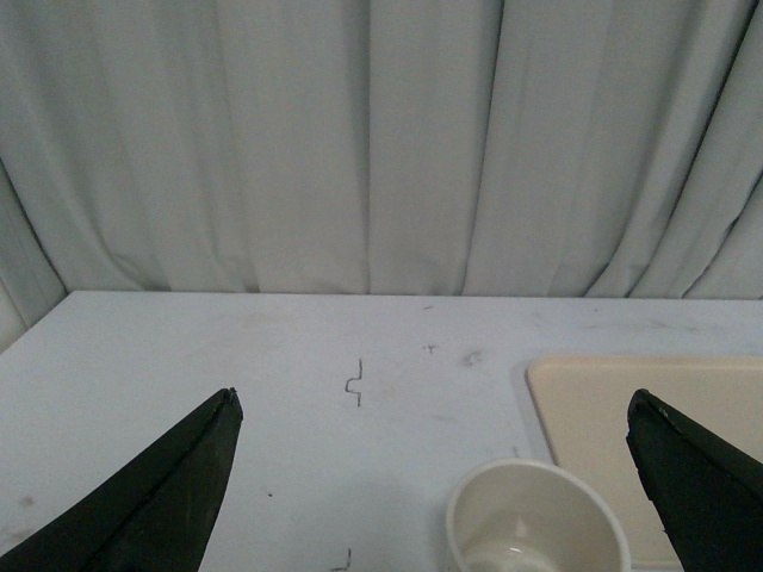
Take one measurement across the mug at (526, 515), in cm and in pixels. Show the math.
Actual size ≈ 9.8 cm
Edges: (446, 515), (614, 515)
Size in pixels = 614 - 446 = 168 px
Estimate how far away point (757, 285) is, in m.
0.601
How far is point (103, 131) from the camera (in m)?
0.500
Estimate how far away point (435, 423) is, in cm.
43.7
